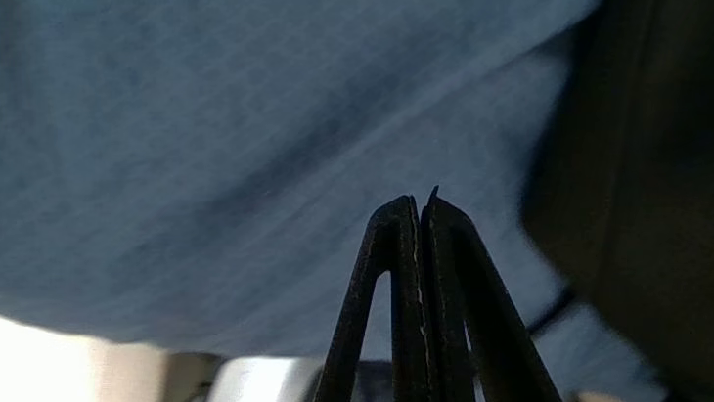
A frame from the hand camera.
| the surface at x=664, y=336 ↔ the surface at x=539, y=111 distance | 11 cm |
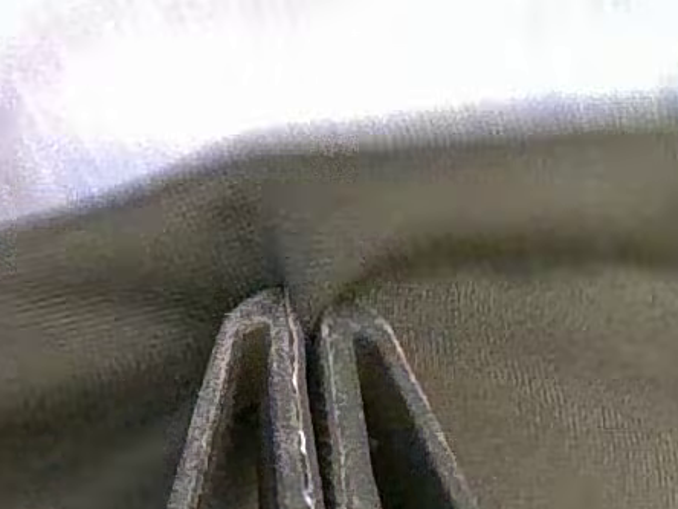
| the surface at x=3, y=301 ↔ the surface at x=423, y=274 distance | 6 cm |
